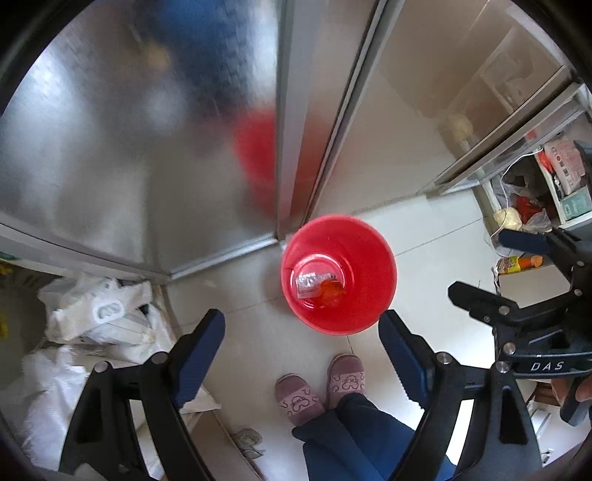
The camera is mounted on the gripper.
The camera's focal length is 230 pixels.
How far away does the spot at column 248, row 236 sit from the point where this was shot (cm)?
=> 47.1 centimetres
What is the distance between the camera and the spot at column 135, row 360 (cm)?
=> 35.3 centimetres
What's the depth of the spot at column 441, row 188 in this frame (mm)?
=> 657 millimetres
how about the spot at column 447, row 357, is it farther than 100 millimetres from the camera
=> No
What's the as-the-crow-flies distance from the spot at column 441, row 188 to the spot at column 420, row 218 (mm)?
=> 142 millimetres
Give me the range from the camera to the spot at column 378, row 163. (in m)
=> 0.336 metres
